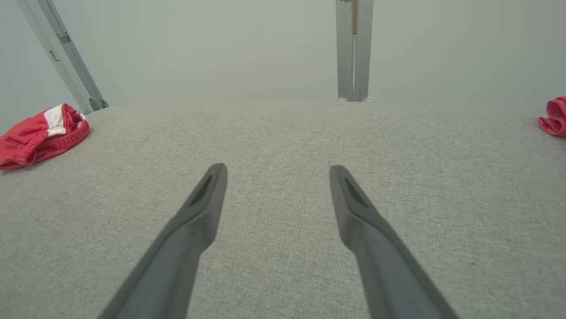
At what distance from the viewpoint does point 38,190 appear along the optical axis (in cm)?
30.2

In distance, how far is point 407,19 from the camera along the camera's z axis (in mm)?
542

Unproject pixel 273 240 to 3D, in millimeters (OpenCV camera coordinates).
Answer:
(-7, 61, 198)

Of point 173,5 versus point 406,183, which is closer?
point 406,183

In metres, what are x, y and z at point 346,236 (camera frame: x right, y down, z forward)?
(0.021, 0.026, 0.089)

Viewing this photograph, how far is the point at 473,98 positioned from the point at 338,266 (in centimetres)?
60.3

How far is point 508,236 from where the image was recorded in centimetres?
17.8

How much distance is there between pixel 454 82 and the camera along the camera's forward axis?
0.585 m

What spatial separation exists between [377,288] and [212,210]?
0.177 feet

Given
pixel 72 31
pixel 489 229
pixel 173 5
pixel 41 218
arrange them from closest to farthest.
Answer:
pixel 489 229 < pixel 41 218 < pixel 173 5 < pixel 72 31

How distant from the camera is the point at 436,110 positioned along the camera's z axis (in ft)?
1.107

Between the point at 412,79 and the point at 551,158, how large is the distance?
16.65 inches

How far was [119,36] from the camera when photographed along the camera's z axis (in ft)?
2.609

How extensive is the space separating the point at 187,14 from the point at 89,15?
39.1 cm

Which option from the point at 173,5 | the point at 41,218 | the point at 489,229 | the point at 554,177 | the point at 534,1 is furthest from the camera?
the point at 173,5

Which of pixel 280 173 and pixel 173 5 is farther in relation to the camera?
pixel 173 5

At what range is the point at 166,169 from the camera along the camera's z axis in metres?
0.291

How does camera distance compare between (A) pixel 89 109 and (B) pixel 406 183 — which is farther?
(A) pixel 89 109

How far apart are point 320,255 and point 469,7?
0.581 metres

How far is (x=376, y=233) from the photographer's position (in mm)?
78

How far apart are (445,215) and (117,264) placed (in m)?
0.256

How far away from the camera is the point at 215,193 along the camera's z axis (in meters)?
0.093

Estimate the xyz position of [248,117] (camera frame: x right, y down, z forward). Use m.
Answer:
(-0.050, -0.063, 0.381)
